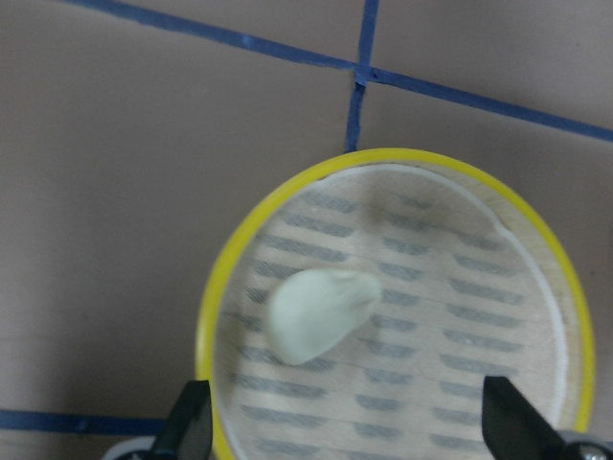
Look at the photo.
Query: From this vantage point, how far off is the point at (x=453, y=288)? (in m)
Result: 0.281 m
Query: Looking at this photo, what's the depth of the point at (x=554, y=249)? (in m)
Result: 0.262 m
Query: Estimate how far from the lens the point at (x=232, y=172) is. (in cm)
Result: 27.7 cm
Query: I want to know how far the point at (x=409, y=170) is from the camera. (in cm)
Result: 26.4 cm
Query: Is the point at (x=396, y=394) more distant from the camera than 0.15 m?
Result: yes
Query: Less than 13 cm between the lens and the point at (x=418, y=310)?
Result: no
